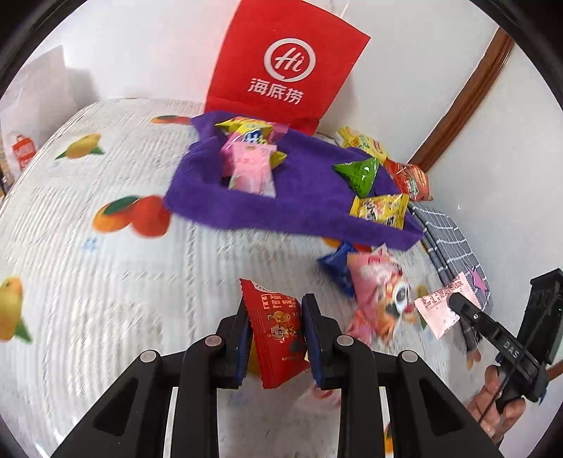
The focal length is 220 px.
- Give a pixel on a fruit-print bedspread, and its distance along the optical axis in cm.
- (x=105, y=299), 11.9 cm
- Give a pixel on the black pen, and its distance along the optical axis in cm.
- I'd need a view that shows the black pen, and this one doesn't.
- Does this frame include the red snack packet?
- yes
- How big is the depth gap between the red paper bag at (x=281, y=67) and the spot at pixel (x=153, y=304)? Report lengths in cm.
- roughly 13.1 cm
